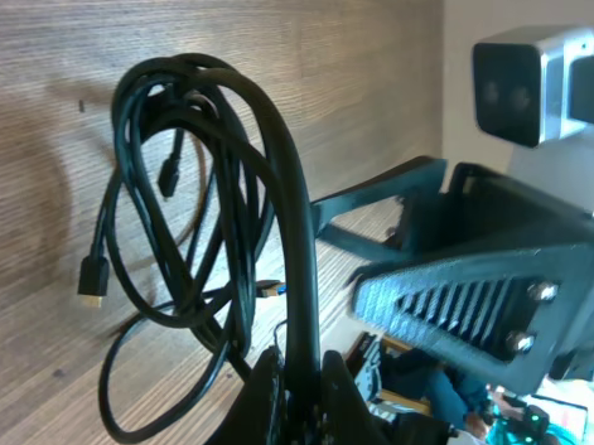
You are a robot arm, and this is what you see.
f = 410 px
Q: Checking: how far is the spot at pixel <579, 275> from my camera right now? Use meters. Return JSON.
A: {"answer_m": 0.13}
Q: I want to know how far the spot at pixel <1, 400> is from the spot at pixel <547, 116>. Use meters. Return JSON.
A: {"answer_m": 0.29}
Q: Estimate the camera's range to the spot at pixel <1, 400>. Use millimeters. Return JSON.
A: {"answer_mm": 215}
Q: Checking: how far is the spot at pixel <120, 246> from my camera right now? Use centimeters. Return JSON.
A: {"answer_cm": 26}
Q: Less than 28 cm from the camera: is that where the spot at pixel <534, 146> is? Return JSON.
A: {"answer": true}
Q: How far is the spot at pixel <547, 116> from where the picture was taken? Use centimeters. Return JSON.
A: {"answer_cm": 15}
